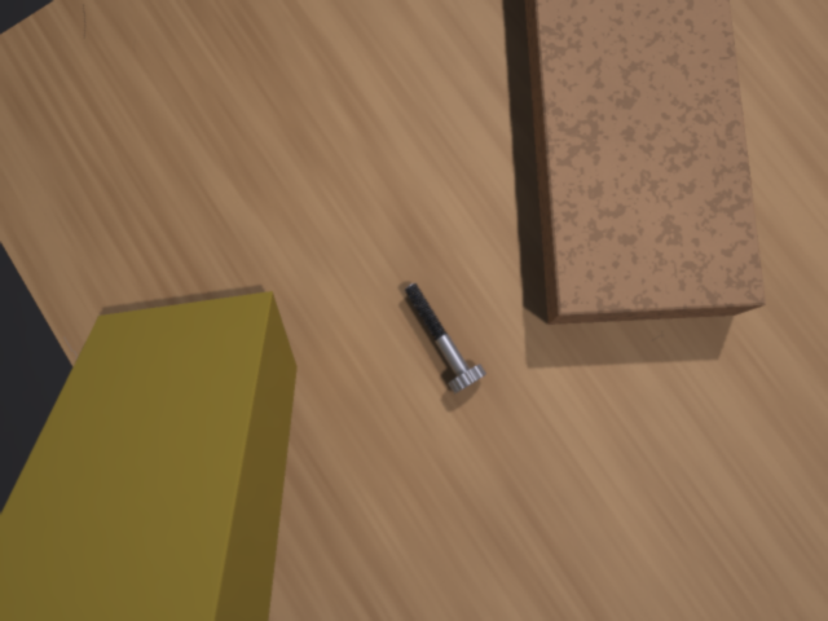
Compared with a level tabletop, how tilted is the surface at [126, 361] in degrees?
43
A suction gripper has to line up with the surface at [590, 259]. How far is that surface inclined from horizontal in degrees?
0
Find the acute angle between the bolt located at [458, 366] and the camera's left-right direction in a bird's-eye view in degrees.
59
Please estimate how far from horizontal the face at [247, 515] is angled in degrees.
90
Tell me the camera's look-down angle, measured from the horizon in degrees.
81
